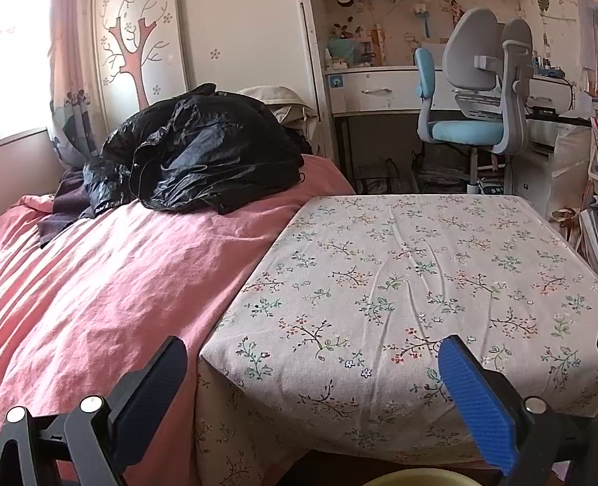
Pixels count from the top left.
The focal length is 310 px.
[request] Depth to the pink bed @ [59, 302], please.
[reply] Approximately 0.347m.
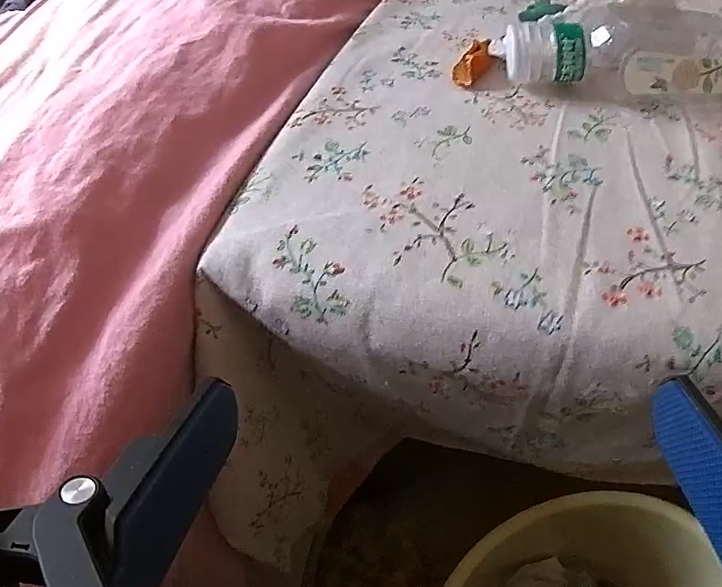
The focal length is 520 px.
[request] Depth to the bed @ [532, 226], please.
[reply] Approximately 0.236m.
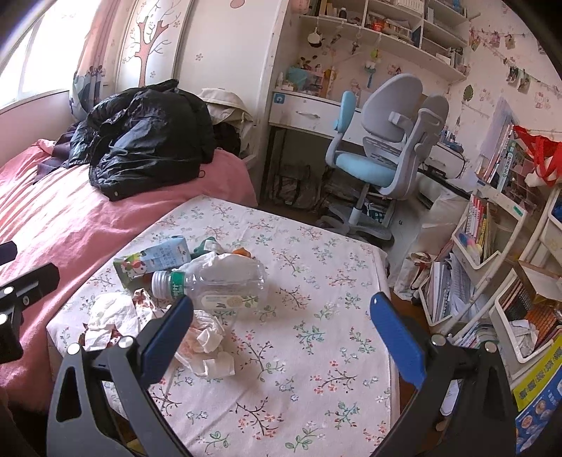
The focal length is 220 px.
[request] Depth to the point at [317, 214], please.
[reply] Approximately 1.516m.
